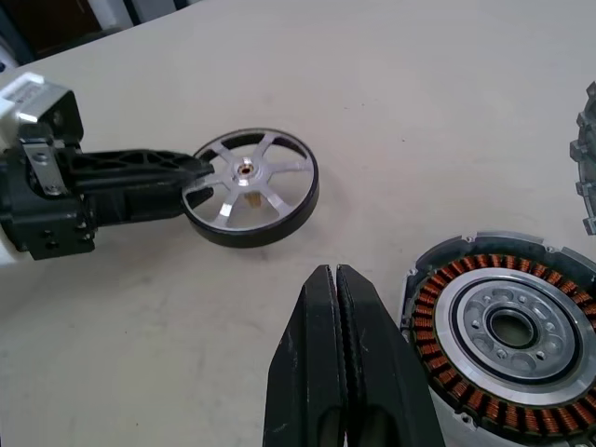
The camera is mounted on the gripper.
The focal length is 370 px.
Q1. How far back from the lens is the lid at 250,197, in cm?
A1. Its depth is about 22.4 cm.

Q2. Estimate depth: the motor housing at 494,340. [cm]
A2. I'd estimate 13.5 cm.

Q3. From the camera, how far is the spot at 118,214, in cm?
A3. Approximately 20.9 cm.

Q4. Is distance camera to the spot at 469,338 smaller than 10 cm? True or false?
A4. False.

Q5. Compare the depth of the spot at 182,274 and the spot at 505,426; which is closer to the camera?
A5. The spot at 505,426, by the look of it.

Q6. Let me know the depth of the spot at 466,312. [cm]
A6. I'd say 14.4 cm.

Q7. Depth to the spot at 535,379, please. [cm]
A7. I'd estimate 12.3 cm.

